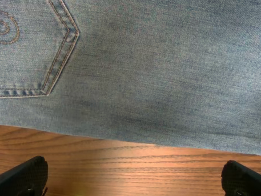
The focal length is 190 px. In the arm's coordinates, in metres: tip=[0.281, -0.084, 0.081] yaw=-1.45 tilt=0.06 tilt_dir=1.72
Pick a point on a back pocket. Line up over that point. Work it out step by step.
Back pocket: at (4, 50)
Spot straight below the gripper: (140, 95)
Error right in the image ≈ -0.118 m
Error up in the image ≈ 0.042 m
Image right, in the arm's axes = (cos(yaw), sin(yaw)) = (cos(-1.45), sin(-1.45)) = (0.121, -0.993)
Image up, in the arm's axes = (-sin(yaw), cos(yaw)) = (0.993, 0.121)
Move = error right × image right + error up × image up = -0.118 × (0.121, -0.993) + 0.042 × (0.993, 0.121) = (0.027, 0.122) m
Target = tip + move = (0.281, -0.084) + (0.027, 0.122) = (0.308, 0.038) m
Distance to move = √(0.027² + 0.122²) = 0.125 m
Lined up already (within 0.02 m)? 0.125 ≥ 0.02, so no
